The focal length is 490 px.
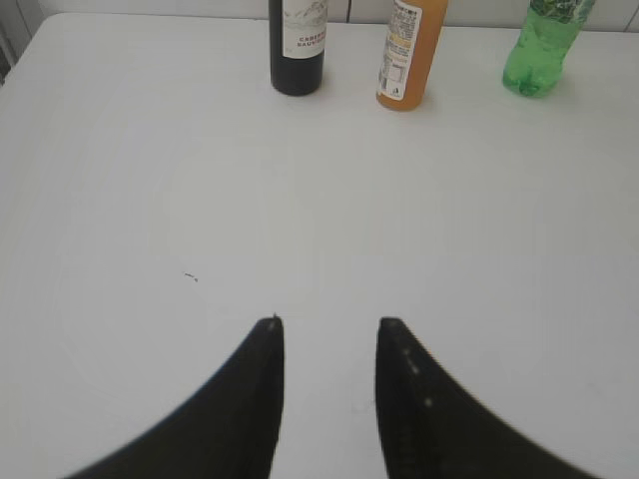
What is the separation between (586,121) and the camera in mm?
549

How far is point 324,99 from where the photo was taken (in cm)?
53.7

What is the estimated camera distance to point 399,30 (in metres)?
0.464

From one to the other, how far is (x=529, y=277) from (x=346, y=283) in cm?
14.9

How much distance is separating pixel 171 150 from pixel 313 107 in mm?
157

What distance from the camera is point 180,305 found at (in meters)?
0.362

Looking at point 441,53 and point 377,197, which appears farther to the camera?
point 441,53

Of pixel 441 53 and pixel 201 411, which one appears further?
pixel 441 53

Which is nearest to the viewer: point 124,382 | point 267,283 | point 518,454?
point 518,454

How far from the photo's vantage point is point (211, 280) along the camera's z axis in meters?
0.378

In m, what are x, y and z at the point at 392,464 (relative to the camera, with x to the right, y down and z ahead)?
(0.014, 0.049, 0.101)

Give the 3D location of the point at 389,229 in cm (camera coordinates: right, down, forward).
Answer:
(5.8, 0.3, 42.3)

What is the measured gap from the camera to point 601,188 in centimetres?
47.7

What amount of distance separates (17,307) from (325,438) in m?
0.235

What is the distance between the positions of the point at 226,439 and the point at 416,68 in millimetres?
472

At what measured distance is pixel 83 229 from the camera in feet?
1.307

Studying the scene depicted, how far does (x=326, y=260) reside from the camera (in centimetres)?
39.6
